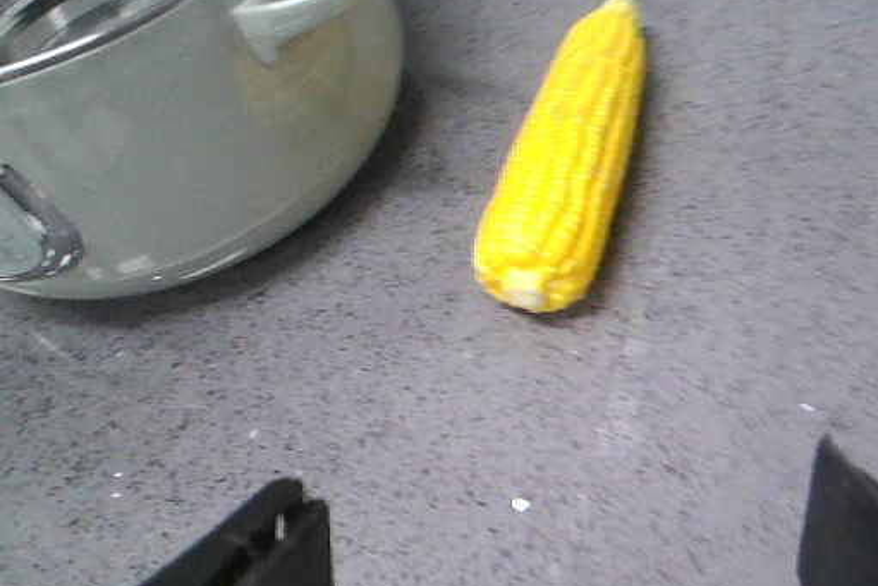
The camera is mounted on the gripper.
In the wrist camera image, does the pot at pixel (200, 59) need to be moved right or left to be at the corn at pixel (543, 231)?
Right.
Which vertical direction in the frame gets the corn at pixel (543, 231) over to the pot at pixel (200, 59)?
Up.
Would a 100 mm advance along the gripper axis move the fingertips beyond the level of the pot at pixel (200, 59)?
No.
